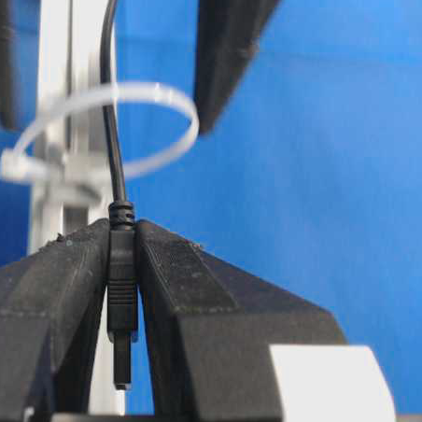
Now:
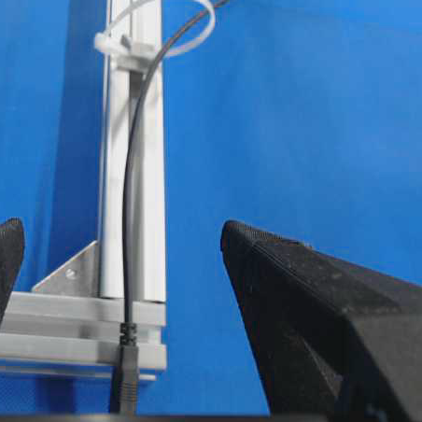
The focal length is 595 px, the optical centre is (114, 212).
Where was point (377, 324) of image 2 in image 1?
on the gripper
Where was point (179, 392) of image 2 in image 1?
out of view
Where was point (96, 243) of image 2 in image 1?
out of view
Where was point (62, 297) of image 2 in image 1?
out of view
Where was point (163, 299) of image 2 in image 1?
out of view
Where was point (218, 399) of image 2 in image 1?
out of view
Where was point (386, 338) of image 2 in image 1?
on the gripper
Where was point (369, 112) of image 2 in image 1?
out of view
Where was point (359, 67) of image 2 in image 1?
out of view
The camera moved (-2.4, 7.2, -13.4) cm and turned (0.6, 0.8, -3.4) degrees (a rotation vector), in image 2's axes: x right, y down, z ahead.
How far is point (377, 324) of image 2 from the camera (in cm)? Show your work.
Same point in image 1: it moves with the camera, so can't triangulate
Depth ≈ 8.1 cm
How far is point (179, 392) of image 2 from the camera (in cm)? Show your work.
Same point in image 1: out of view, so can't triangulate
Depth ≈ 27.5 cm
